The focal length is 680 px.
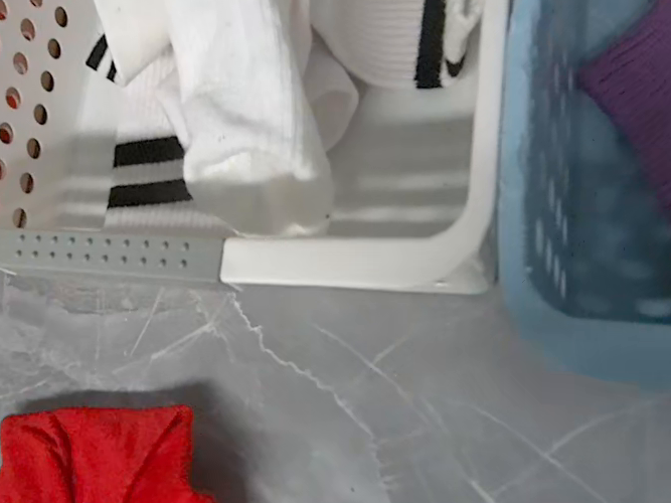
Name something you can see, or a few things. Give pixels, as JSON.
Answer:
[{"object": "blue basket", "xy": [549, 84]}]

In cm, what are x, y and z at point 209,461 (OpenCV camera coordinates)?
(-4.8, 7.3, 24.7)

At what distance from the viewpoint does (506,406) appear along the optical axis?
0.222m

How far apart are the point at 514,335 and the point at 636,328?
3.52 inches

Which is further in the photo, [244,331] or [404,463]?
[244,331]

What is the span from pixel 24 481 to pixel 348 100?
0.183 m

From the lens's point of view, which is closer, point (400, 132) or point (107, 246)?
point (107, 246)

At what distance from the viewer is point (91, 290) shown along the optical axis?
28.4 cm

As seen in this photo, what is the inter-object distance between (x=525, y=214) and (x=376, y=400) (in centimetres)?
10.4

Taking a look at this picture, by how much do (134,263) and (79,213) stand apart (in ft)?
0.410

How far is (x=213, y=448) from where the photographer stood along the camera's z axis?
0.248 m

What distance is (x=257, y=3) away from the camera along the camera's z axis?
0.636 feet

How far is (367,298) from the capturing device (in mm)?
245

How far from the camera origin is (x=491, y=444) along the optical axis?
220 millimetres

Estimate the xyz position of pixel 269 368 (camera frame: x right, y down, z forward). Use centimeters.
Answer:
(-2.6, 4.0, 25.0)

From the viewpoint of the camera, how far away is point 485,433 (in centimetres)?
22.2

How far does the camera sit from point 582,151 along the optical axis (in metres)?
0.229

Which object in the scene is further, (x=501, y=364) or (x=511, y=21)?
(x=501, y=364)
